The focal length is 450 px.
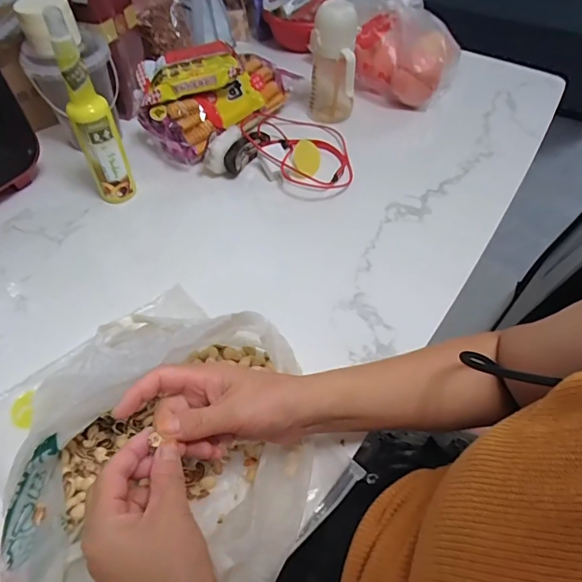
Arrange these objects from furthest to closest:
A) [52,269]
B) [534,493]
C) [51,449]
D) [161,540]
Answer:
1. [52,269]
2. [51,449]
3. [161,540]
4. [534,493]

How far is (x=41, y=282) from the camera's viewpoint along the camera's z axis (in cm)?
54.9

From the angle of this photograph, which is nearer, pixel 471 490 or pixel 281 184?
pixel 471 490

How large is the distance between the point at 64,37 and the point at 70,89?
0.056m

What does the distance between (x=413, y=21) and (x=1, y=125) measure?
2.168 feet

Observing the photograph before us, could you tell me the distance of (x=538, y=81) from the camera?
2.664 ft

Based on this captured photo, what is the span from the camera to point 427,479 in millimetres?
376

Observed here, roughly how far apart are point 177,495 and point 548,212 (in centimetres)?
179.3

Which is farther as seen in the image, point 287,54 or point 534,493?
point 287,54

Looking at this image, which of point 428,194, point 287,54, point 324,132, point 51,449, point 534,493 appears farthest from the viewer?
point 287,54

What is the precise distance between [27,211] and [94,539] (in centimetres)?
53.3

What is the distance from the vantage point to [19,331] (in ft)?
1.644

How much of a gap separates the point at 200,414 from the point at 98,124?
0.413 m

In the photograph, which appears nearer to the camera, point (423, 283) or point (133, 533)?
point (133, 533)

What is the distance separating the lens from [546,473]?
23.2cm

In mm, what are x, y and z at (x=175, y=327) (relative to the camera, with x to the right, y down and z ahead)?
(-109, 34, 418)

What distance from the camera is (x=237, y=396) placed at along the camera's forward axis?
0.322 metres

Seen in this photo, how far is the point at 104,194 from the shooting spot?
0.627 m

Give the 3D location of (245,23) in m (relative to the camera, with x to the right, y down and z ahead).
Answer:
(-0.099, -0.575, 0.950)

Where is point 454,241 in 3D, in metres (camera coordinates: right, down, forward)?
(0.212, -0.065, 0.586)

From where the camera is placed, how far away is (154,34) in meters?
0.783

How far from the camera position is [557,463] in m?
0.230

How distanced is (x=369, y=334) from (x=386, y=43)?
510 mm
